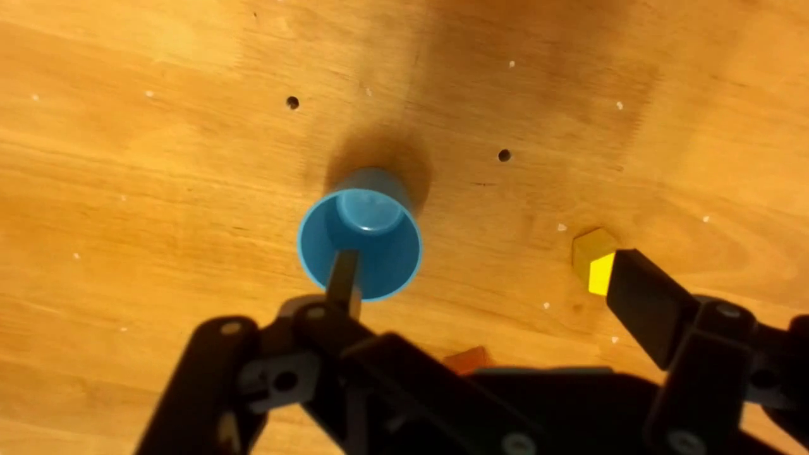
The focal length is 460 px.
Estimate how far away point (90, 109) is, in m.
0.346
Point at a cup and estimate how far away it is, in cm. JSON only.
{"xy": [361, 220], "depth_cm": 37.4}
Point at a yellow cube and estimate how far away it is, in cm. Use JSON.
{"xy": [596, 244], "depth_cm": 36.2}
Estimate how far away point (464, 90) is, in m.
0.331
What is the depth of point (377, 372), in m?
0.086
